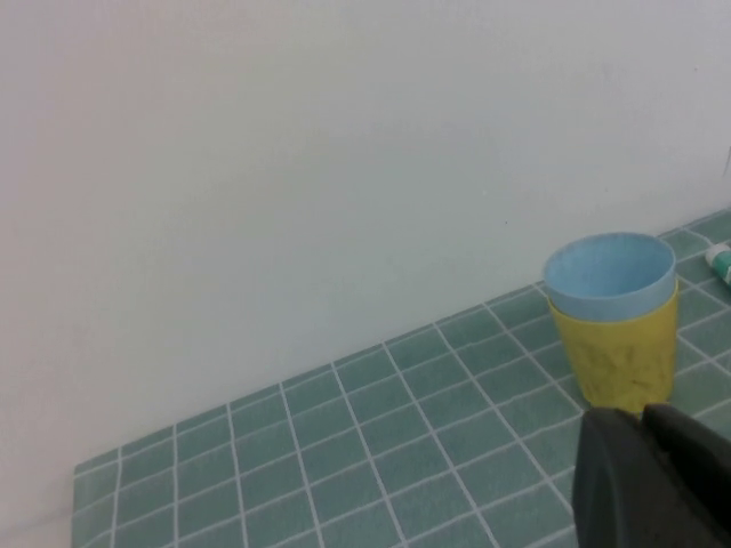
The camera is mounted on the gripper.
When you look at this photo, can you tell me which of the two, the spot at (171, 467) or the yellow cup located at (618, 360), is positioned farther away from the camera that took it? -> The spot at (171, 467).
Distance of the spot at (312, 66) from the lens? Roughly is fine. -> 52 cm.
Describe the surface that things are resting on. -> A green surface with a pale grid of lines
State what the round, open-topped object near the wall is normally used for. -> It looks like a cup or similar container, normally used for holding things such as drinks.
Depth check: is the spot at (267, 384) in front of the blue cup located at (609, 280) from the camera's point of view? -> No.
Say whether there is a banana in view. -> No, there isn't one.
